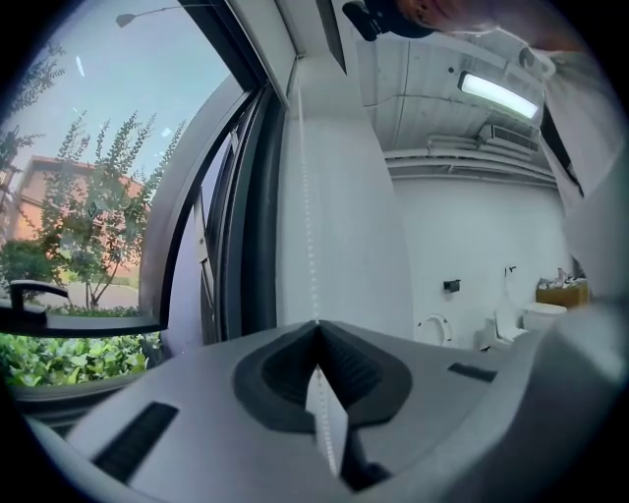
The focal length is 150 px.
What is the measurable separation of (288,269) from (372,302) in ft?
0.497

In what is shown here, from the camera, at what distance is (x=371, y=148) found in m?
0.259

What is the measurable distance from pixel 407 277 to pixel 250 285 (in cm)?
25.2

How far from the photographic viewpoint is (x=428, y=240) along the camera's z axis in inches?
62.31

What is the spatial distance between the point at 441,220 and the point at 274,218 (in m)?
2.192

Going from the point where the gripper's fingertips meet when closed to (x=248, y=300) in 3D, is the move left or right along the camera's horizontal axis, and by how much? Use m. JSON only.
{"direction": "left", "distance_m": 0.118}

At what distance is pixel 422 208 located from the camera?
166.5cm

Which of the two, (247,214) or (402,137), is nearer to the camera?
(247,214)

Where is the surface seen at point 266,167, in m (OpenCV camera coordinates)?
(-0.099, -0.175, 0.279)

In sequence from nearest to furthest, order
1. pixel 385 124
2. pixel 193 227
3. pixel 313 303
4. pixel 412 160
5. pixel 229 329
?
pixel 229 329 < pixel 313 303 < pixel 193 227 < pixel 385 124 < pixel 412 160

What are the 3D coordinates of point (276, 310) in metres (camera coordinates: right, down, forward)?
(-0.067, 0.107, 0.249)

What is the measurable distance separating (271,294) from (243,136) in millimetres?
337

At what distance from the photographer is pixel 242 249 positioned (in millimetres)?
246

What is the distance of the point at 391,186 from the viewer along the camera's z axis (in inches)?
9.25

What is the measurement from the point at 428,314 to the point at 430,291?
355mm

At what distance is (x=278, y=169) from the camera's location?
0.307 meters

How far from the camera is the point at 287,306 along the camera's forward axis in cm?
24.8

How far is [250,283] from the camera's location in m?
0.233

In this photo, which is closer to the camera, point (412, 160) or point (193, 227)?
point (193, 227)

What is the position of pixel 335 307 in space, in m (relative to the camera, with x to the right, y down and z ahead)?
(0.034, 0.091, 0.224)

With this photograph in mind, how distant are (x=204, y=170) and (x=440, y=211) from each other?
2.365m

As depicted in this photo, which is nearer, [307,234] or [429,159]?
[307,234]

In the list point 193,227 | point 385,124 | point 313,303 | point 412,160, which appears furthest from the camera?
point 412,160

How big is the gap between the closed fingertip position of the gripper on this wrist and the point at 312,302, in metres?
0.132

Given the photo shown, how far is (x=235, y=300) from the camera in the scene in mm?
204

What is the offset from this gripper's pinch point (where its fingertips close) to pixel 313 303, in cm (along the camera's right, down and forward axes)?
(-1.0, 3.3, 12.7)

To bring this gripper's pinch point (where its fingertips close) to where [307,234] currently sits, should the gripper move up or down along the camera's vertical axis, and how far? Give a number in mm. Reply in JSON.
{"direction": "up", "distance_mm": 83}
